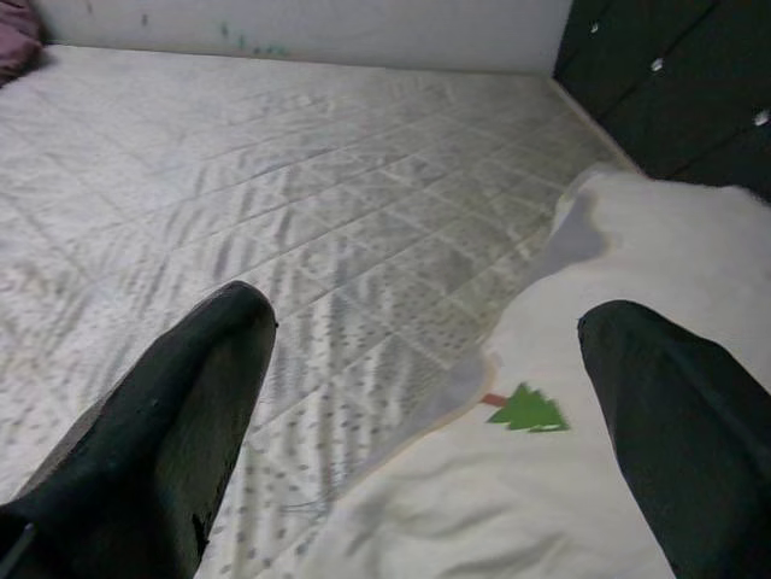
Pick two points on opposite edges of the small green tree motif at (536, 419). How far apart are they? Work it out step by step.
Actual size ≈ 3.9 cm
Edge pixels: (503, 401), (557, 430)
Size in the image = √((557 − 503)² + (430 − 401)²) = 61 px
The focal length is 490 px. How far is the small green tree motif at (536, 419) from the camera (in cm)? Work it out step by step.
Depth = focal length × actual size / size in the image = 490 × 3.9 / 61 = 31.3 cm
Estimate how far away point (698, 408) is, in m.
0.07
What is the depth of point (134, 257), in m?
0.60
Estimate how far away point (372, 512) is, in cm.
31.4
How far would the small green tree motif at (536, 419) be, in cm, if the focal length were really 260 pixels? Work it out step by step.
Depth = focal length × actual size / size in the image = 260 × 3.9 / 61 = 16.6 cm
